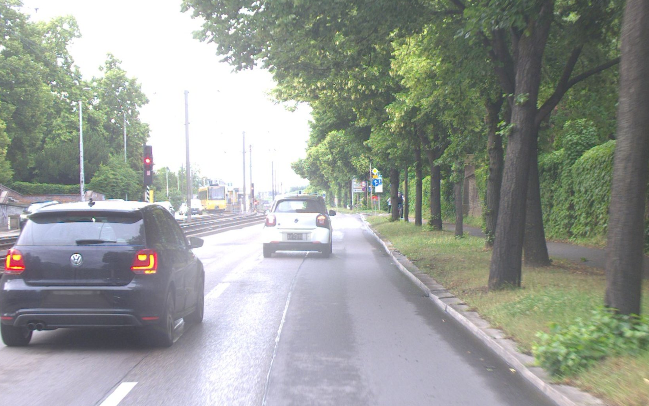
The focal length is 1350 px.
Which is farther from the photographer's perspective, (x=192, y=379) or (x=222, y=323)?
(x=222, y=323)

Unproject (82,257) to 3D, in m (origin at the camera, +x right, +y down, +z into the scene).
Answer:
(-2.17, 0.48, 12.04)

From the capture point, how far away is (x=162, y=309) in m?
12.2

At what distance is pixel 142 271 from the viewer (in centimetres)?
1211

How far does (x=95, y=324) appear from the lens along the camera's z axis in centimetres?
1189

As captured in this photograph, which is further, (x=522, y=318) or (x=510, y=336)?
(x=522, y=318)

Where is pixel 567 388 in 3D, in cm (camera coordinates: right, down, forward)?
(184, 140, 1021)

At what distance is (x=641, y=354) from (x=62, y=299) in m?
5.04

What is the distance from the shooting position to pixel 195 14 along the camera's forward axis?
22224mm

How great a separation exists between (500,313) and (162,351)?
4970 millimetres

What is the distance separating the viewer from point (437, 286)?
69.8 ft

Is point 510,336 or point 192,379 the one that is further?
point 510,336

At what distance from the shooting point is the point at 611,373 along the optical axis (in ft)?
33.3

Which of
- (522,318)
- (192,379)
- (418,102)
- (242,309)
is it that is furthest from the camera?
(418,102)

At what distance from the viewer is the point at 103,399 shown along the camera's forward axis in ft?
32.3

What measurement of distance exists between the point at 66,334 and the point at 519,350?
4.22 metres

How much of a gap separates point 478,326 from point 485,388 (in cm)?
466

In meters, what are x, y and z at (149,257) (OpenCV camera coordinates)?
(-1.58, 0.49, 12.17)

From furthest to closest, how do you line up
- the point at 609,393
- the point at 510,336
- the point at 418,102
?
the point at 418,102, the point at 510,336, the point at 609,393

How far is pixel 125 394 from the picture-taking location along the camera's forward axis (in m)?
10.2

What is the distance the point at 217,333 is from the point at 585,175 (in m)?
24.4

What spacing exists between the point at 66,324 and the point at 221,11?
12390 mm

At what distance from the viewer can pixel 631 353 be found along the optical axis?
1028cm
